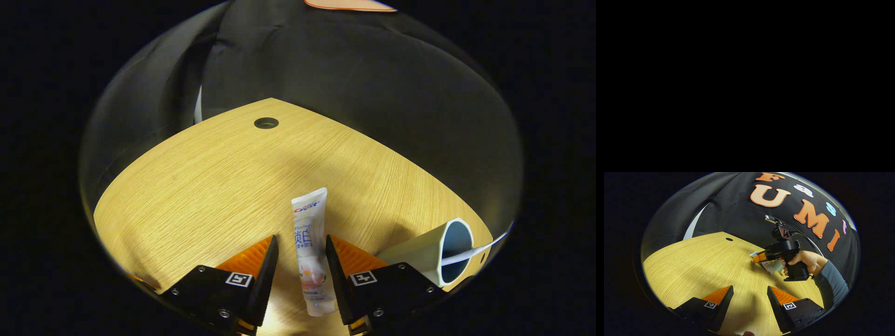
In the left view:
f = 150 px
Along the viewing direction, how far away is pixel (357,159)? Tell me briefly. From the lens, pixel (357,159) is about 24.1 cm away.
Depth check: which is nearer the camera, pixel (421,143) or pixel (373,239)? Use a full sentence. In this photo, of pixel (421,143) and pixel (373,239), the one closer to the camera is pixel (373,239).
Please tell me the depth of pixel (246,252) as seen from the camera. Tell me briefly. The camera sees pixel (246,252) at a depth of 10.2 cm.
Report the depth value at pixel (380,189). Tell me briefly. The camera depth at pixel (380,189) is 20.6 cm.
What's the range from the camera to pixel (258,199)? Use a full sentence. From the viewpoint of this photo, pixel (258,199) is 16.5 cm away.
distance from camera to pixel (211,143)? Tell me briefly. The camera depth at pixel (211,143) is 21.8 cm.
